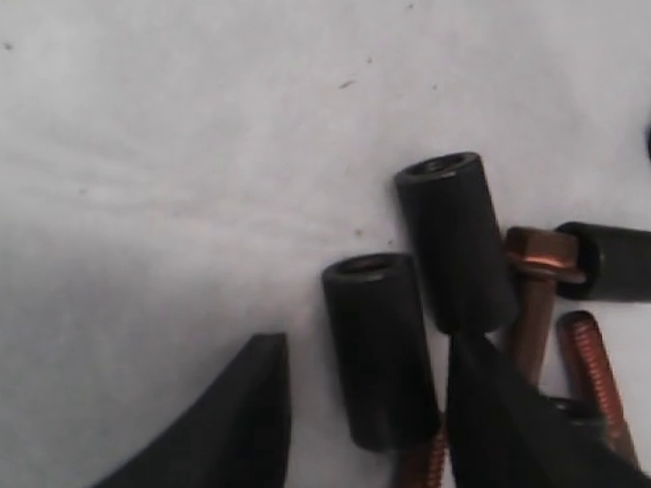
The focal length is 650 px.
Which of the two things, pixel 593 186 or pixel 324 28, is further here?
pixel 593 186

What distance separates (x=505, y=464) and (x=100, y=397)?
66 millimetres

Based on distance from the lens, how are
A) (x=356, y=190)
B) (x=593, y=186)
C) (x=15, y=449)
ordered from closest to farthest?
(x=15, y=449) → (x=356, y=190) → (x=593, y=186)

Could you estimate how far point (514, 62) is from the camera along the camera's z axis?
0.140 m

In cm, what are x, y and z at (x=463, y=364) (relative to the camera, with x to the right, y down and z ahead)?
(2.2, 1.9, 10.4)

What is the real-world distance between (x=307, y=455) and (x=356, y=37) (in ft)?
0.267

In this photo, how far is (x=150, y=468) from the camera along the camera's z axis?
7.7 centimetres

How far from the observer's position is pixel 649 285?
0.143 m

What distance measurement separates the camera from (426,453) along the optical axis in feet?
0.417

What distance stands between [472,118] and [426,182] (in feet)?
0.098

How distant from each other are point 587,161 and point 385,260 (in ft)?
0.208

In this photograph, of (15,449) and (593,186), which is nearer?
(15,449)

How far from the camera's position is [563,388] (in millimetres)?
152

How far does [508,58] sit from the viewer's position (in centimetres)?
13.9

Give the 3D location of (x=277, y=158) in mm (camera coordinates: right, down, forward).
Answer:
(-9, -16, 120)

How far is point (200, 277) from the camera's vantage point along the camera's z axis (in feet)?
0.381

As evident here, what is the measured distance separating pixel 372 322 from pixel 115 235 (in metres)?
0.046

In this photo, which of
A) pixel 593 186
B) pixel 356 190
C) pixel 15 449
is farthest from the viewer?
pixel 593 186

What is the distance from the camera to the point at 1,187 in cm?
10.1

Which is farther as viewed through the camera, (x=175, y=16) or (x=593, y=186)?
(x=593, y=186)

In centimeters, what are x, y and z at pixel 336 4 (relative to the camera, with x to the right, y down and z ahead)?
(0.2, -4.5, 12.1)

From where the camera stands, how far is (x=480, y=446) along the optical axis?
0.312ft

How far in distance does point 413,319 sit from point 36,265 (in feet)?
0.208
